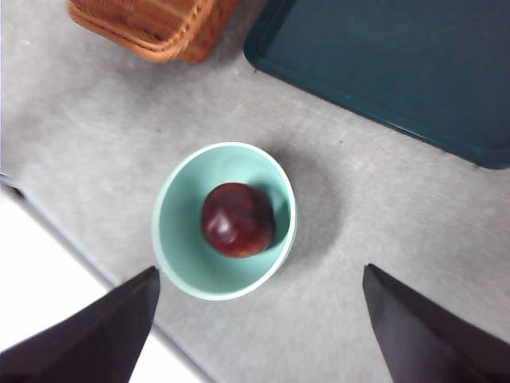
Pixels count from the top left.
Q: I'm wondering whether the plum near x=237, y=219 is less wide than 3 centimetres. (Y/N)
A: N.
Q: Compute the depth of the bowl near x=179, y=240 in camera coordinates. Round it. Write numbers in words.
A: Thirty centimetres.
